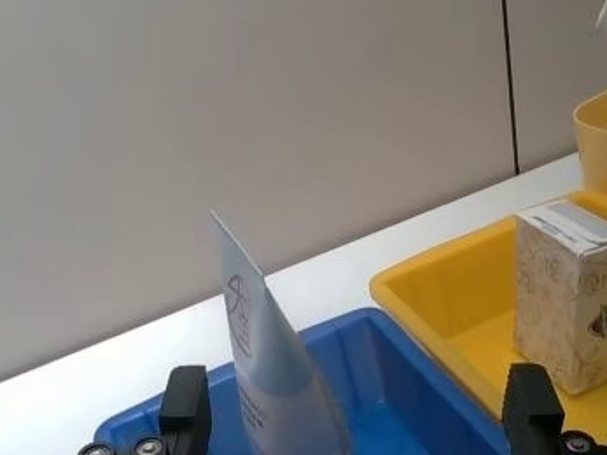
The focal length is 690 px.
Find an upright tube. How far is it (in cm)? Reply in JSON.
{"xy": [279, 387], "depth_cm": 26.9}
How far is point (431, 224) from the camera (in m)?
0.596
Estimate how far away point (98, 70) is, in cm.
44.0
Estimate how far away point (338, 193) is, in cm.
57.0
